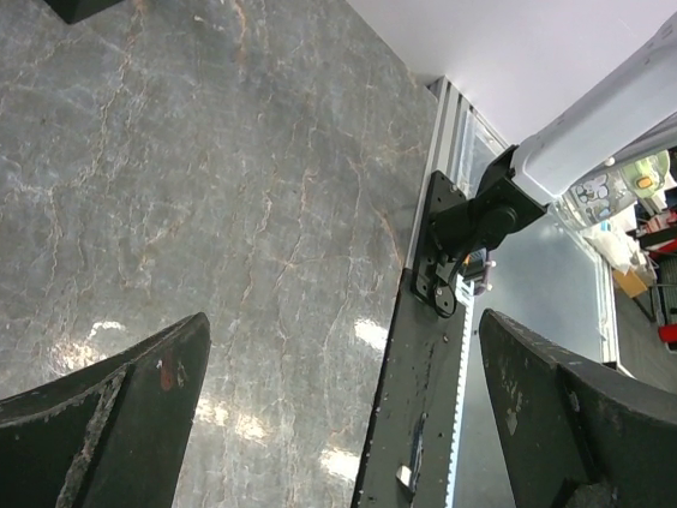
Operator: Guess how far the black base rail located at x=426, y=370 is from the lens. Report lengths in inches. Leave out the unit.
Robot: 20.5
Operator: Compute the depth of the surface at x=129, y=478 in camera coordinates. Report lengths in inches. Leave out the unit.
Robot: 3.8
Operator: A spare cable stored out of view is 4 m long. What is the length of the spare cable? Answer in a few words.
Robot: 4 m
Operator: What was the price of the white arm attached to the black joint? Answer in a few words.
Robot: Can't tell from the photo.
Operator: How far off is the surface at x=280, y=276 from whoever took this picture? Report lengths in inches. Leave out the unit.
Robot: 17.1
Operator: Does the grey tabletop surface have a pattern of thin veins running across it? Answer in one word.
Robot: Yes
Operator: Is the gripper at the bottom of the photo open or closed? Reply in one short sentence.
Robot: The gripper is open.
